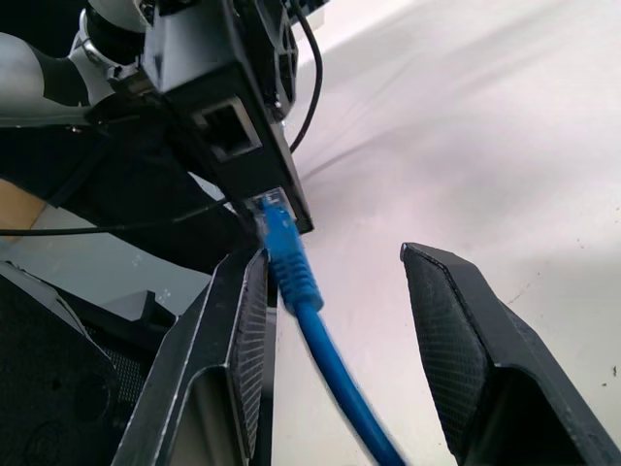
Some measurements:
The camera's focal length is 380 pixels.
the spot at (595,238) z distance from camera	17.5 cm
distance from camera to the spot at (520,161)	21.9 cm
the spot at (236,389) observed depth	6.1 cm
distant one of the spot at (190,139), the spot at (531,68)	the spot at (531,68)
